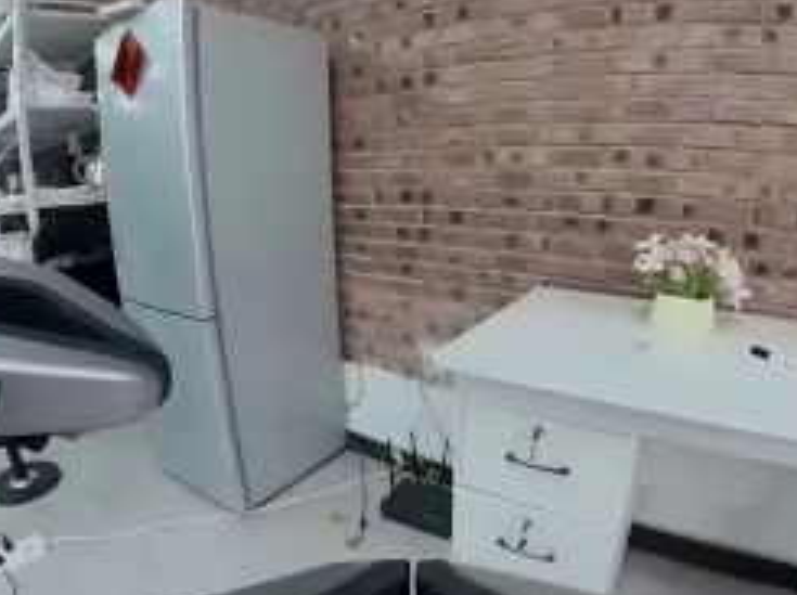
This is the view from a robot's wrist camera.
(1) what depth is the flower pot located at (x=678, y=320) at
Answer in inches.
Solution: 36.6 in
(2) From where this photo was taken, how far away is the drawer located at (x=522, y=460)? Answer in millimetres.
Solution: 880 mm
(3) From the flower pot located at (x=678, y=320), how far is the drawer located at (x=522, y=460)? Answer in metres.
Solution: 0.428 m
